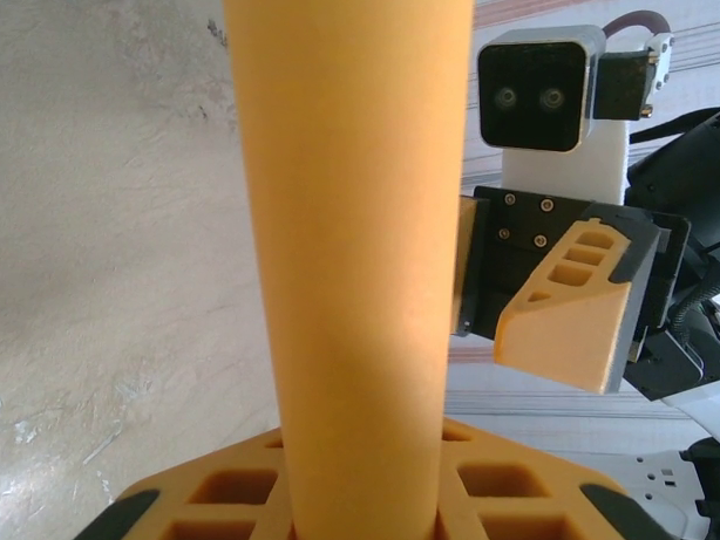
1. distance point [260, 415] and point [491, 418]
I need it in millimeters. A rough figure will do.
563
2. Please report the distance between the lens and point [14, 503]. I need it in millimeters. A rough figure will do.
192
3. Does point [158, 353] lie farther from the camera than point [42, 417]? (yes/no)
yes
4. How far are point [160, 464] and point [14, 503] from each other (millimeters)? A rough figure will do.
82
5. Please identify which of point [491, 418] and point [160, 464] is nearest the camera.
point [160, 464]
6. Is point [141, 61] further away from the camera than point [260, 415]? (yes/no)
no
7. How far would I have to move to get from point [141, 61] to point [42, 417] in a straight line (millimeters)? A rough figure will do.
206
